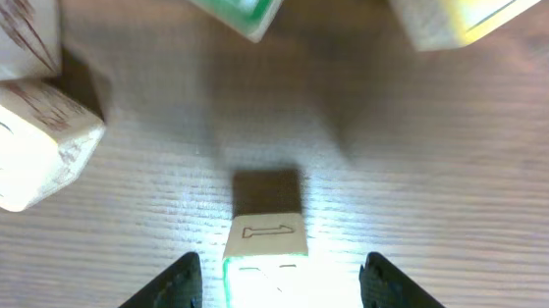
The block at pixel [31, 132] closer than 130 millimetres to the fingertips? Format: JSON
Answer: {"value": true}
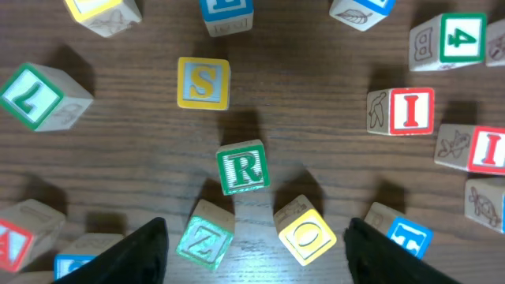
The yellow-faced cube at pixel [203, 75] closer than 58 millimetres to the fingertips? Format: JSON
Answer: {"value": false}
